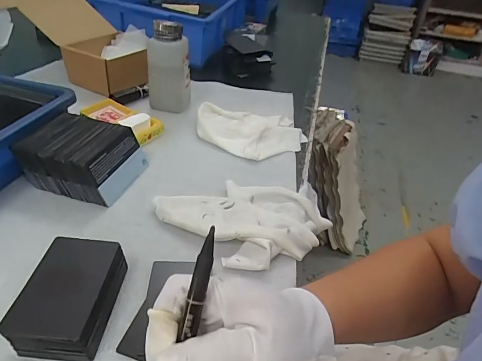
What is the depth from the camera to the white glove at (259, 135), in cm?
50.4
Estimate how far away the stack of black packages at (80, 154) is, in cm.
40.0
